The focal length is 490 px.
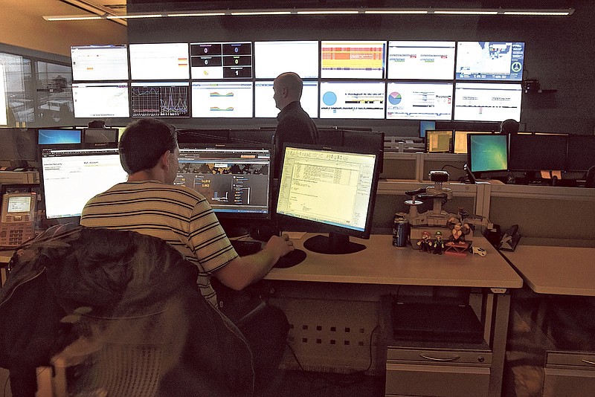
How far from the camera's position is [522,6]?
22.7ft

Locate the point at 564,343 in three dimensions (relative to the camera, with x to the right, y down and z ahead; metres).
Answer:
(0.92, 0.50, 1.68)

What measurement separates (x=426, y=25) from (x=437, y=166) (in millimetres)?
3890

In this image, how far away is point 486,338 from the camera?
1806 mm

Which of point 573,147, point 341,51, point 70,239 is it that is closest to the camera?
point 70,239

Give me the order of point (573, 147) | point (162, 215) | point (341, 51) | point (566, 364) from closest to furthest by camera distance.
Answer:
point (162, 215)
point (566, 364)
point (573, 147)
point (341, 51)

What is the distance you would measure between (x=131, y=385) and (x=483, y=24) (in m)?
7.25

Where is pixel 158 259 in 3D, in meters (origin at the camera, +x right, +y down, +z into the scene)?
(-0.23, 0.10, 0.82)

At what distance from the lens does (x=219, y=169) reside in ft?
6.82

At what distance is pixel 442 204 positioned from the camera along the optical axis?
199 centimetres

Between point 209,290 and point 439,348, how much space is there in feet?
2.58

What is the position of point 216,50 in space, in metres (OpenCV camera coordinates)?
(-1.13, -2.06, 6.83)

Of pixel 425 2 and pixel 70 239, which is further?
pixel 425 2

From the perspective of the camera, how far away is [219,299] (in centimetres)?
172

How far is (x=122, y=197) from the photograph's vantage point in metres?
1.36

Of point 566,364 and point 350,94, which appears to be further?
point 350,94

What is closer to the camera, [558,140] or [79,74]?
[558,140]

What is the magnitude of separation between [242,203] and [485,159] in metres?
2.63

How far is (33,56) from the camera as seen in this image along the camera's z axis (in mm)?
7113

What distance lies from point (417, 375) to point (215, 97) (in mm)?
5852

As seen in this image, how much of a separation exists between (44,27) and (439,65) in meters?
5.79

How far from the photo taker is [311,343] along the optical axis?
7.71 ft

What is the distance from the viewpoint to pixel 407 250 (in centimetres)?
194
